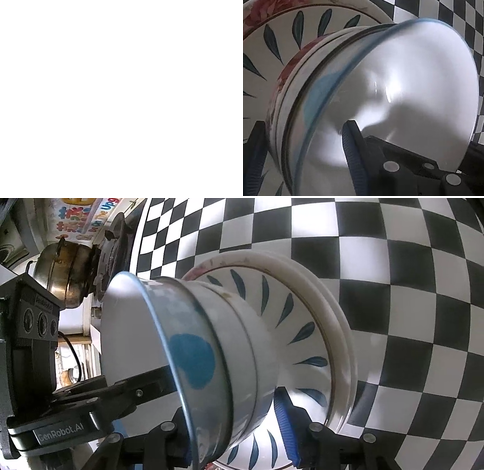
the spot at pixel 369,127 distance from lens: 15.0 centimeters
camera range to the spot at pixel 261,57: 13.1 centimeters
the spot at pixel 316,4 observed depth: 14.2 centimeters
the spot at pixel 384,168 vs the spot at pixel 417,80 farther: the spot at pixel 417,80
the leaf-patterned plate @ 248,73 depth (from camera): 12.8 centimeters
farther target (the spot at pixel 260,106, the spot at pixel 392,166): the spot at pixel 260,106
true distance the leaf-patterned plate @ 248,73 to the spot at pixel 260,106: 2.6 centimeters
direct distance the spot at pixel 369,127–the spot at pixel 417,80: 4.5 centimeters
